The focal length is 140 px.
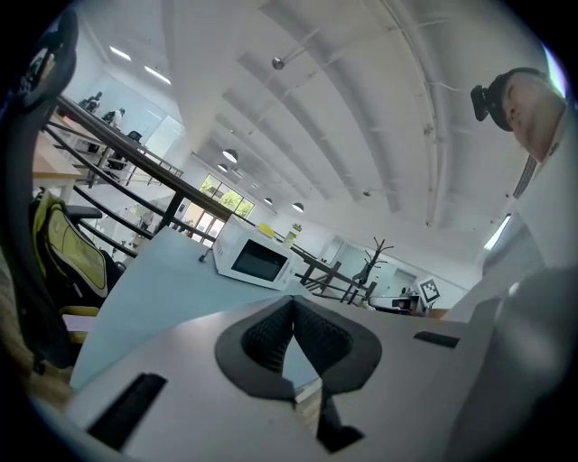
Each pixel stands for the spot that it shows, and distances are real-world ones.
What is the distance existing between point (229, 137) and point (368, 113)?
5.21m

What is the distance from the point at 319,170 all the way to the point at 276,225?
13.499 feet

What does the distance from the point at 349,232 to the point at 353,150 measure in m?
2.82

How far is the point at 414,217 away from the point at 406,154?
2.22 m

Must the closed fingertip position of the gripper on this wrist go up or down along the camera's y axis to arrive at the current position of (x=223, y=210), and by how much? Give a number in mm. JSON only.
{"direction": "up", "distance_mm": 180}

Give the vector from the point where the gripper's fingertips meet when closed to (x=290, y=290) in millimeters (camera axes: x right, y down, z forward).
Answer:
(-4, 386, 832)

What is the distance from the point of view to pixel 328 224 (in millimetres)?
5539

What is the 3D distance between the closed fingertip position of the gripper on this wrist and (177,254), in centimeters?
62.3

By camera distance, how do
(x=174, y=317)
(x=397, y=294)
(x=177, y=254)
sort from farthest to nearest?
(x=397, y=294)
(x=177, y=254)
(x=174, y=317)

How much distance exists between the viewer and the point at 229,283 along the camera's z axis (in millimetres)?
562

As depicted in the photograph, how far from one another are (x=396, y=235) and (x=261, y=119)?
17.936 ft

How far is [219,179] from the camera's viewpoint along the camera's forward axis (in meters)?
6.16

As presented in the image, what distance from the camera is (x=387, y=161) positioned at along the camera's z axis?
2497 millimetres

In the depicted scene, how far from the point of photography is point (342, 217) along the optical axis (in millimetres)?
5215

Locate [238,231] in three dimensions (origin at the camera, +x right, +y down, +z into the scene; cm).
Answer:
(-22.6, 0.7, 58.4)

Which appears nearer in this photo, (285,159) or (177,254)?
(177,254)

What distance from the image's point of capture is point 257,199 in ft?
23.63

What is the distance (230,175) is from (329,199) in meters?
4.95

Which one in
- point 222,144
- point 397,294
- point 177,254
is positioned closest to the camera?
point 177,254

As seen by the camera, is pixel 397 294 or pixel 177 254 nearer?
pixel 177 254

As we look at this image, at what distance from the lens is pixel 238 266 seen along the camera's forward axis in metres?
0.60

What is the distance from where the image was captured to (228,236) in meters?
0.65

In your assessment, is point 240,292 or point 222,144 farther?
point 222,144

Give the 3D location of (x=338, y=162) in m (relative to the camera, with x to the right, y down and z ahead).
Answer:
(1.463, -2.032, 3.744)

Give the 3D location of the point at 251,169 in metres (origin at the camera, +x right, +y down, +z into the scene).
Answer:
(-1.955, -3.119, 6.494)

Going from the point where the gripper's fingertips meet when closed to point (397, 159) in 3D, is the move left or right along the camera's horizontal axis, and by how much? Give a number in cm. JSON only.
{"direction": "right", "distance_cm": 227.7}

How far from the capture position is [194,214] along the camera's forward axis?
6889 mm
